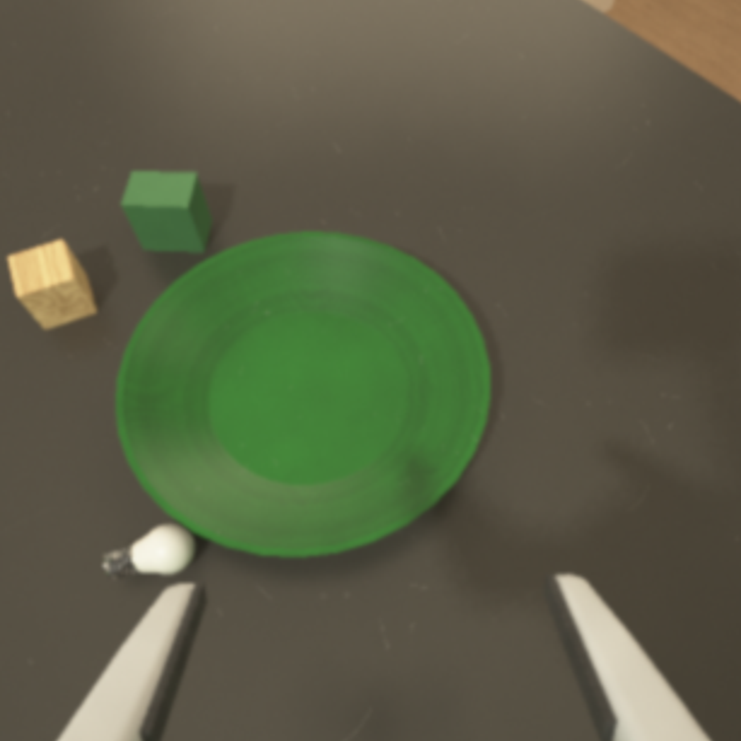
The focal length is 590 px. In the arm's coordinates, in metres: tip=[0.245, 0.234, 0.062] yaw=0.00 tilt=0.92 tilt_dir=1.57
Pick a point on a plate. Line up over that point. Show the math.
Plate: at (302, 394)
Spot straight below the gripper: (376, 650)
Offset right in the image ≈ -0.033 m
Offset up in the image ≈ 0.118 m
Image right, in the arm's axes = (cos(yaw), sin(yaw)) = (cos(0.00), sin(0.00)) = (1.000, 0.000)
Image up, in the arm's axes = (-sin(yaw), cos(yaw)) = (0.000, 1.000)
Move = offset right * image right + offset up * image up = -0.033 * (1.000, 0.000) + 0.118 * (0.000, 1.000) = (-0.033, 0.118) m
New position = tip + move = (0.245, 0.234) + (-0.033, 0.118) = (0.212, 0.352) m
Distance to move = sqrt((-0.033)^2 + 0.118^2) = 0.123 m
Already lined up (within 0.02 m)? 0.123 >= 0.02, so no
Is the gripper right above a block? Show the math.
Block: at (51, 283)
Spot straight below the gripper: (376, 650)
Offset right in the image ≈ -0.157 m
Offset up in the image ≈ 0.172 m
Image right, in the arm's axes = (cos(yaw), sin(yaw)) = (cos(0.00), sin(0.00)) = (1.000, 0.000)
Image up, in the arm's axes = (-sin(yaw), cos(yaw)) = (0.000, 1.000)
Move = offset right * image right + offset up * image up = -0.157 * (1.000, 0.000) + 0.172 * (0.000, 1.000) = (-0.157, 0.172) m
New position = tip + move = (0.245, 0.234) + (-0.157, 0.172) = (0.088, 0.406) m
Distance to move = sqrt((-0.157)^2 + 0.172^2) = 0.233 m
Lined up (within 0.02 m)? 0.233 >= 0.02, so no
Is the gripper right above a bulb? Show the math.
Bulb: at (153, 553)
Spot straight below the gripper: (376, 650)
Offset right in the image ≈ -0.090 m
Offset up in the image ≈ 0.037 m
Image right, in the arm's axes = (cos(yaw), sin(yaw)) = (cos(0.00), sin(0.00)) = (1.000, 0.000)
Image up, in the arm's axes = (-sin(yaw), cos(yaw)) = (0.000, 1.000)
Move = offset right * image right + offset up * image up = -0.090 * (1.000, 0.000) + 0.037 * (0.000, 1.000) = (-0.090, 0.037) m
New position = tip + move = (0.245, 0.234) + (-0.090, 0.037) = (0.155, 0.271) m
Distance to move = sqrt((-0.090)^2 + 0.037^2) = 0.097 m
Lined up (within 0.02 m)? 0.097 >= 0.02, so no
